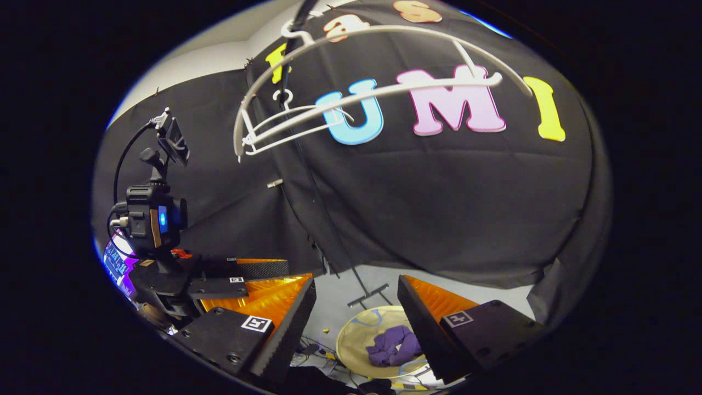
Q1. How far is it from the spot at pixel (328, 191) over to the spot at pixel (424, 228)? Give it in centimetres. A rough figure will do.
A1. 56 centimetres.

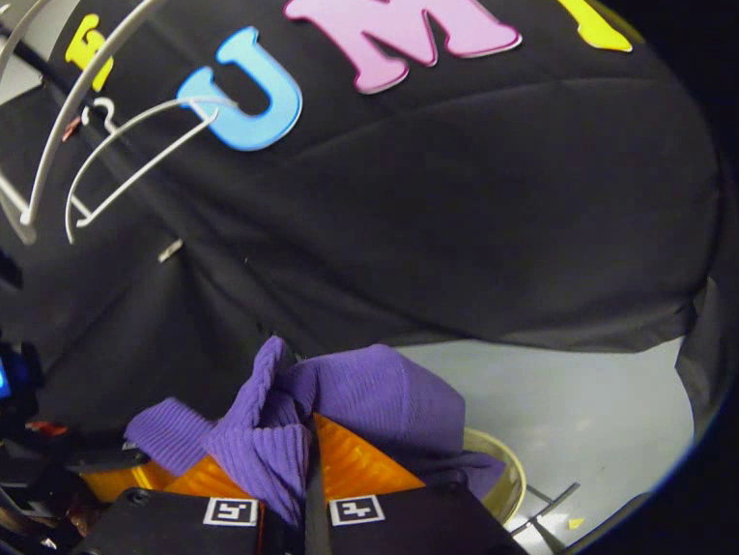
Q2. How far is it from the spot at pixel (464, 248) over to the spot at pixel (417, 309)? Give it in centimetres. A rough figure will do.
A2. 26 centimetres.

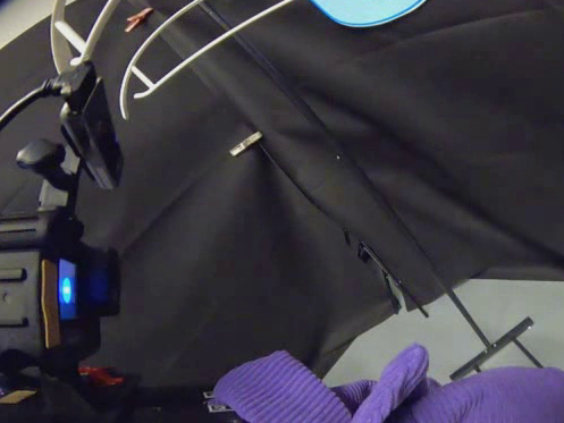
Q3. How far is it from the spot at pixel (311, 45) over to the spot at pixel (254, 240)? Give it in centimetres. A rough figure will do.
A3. 72 centimetres.

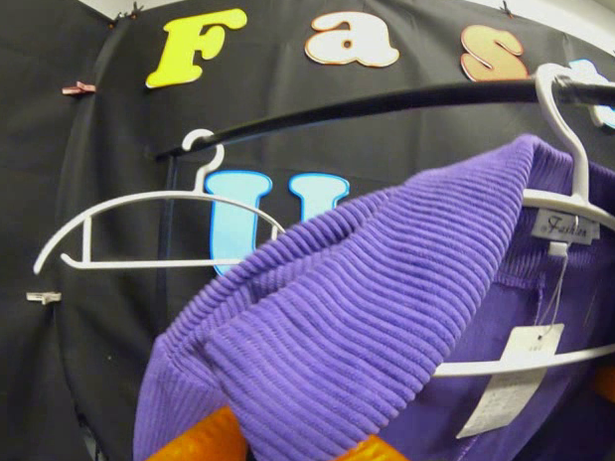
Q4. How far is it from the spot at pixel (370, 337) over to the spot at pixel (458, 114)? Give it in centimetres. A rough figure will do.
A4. 74 centimetres.

